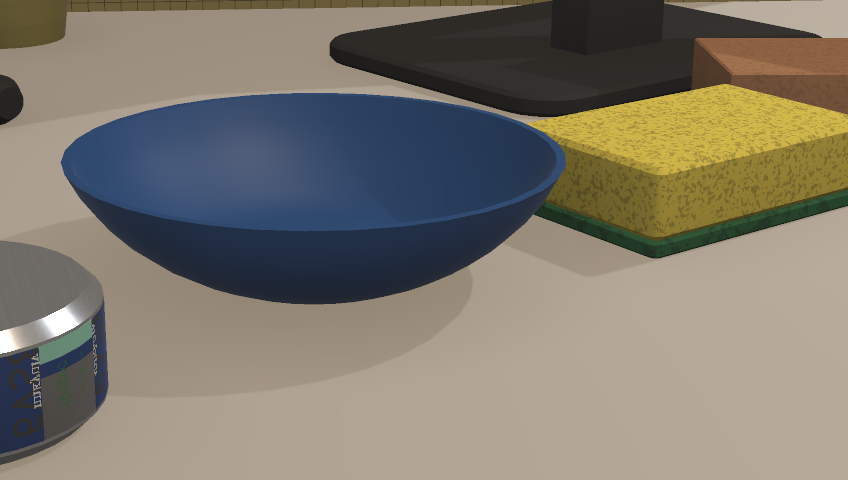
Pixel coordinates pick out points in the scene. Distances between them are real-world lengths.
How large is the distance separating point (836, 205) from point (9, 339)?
33.5 centimetres

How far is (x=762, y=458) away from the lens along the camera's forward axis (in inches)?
16.76

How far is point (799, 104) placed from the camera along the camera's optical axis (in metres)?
0.646

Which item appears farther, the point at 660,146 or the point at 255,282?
the point at 660,146

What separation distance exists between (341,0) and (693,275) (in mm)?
746

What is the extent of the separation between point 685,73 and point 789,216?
19.9 cm

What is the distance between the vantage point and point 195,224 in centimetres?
47.6

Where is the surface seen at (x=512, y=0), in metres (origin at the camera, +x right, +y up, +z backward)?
(0.067, 0.182, -1.281)

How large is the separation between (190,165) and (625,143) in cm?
15.3

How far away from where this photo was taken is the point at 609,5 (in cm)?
82.6

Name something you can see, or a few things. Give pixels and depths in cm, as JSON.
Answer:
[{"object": "monitor", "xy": [545, 60], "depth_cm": 81.3}]

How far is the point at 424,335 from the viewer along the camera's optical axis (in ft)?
1.645

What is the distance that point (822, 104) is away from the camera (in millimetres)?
699

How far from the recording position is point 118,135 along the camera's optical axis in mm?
577

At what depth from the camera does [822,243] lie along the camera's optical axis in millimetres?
588

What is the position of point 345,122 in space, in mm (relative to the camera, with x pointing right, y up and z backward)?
(-29, 43, -619)

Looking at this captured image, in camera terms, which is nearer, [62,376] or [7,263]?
[62,376]
